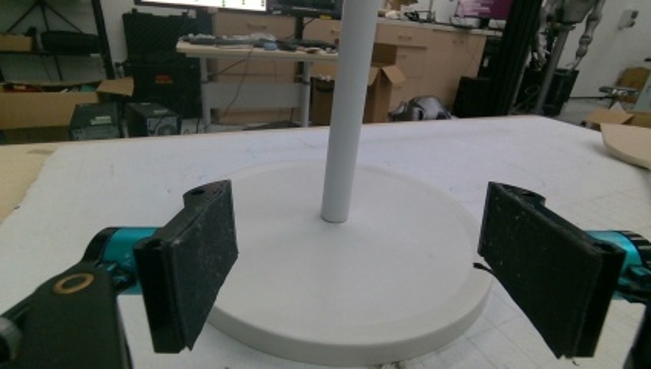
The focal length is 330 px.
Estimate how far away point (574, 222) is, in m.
0.279
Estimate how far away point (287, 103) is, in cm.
206.0
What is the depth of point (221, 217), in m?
0.091
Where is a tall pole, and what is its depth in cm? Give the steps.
Position in the image: (353, 91)
Opposite edges: (333, 109), (362, 112)
Size in the image = √((362 − 333)² + (112 − 109)²) = 29 px
Real size ≈ 1.7 cm
Depth = focal length × real size / size in the image = 330 × 1.7 / 29 = 19.3 cm
